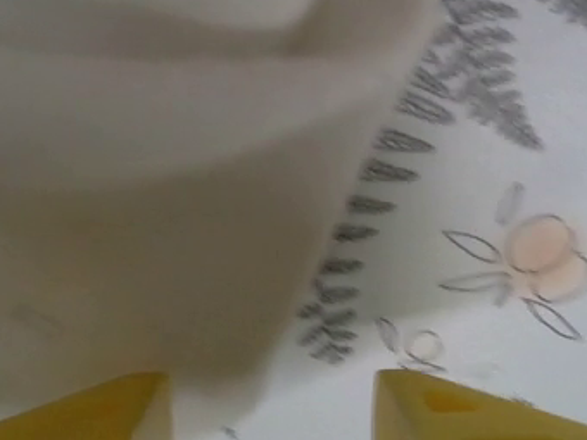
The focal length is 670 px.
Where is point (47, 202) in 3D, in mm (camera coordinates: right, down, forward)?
(-34, -2, 92)

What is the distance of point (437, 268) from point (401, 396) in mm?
28

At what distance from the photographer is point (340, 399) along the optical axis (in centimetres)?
11.6

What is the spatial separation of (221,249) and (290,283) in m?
0.012

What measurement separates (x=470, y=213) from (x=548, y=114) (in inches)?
0.71

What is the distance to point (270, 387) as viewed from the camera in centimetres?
11.3

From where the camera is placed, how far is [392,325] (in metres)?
0.110

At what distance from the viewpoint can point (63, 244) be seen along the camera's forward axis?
0.313ft

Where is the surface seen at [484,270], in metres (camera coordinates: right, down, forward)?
(0.030, 0.008, 0.107)

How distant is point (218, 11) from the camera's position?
0.269 ft

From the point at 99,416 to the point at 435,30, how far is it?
0.064 meters

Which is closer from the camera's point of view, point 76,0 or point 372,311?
point 76,0

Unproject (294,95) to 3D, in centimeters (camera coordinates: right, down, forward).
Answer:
(0.0, -1.7, 8.9)

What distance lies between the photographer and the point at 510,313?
0.112 m

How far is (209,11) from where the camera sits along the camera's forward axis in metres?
0.082

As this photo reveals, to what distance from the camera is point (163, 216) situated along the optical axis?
0.312ft

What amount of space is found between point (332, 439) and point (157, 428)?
4.1cm

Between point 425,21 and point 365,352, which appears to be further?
point 365,352

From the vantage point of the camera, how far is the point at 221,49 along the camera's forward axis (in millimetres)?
84

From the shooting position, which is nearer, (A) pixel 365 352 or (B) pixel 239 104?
(B) pixel 239 104

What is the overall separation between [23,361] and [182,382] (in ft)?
0.081
